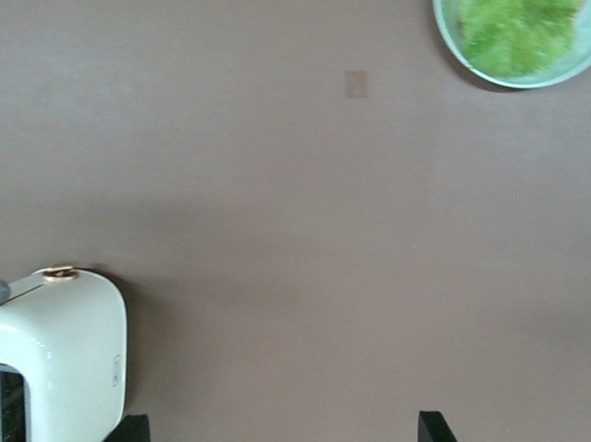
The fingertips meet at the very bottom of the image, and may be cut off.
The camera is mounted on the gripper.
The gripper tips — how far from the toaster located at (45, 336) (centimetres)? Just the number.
37.5
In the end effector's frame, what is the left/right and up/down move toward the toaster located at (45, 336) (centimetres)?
25.4 to the left / 4.6 down
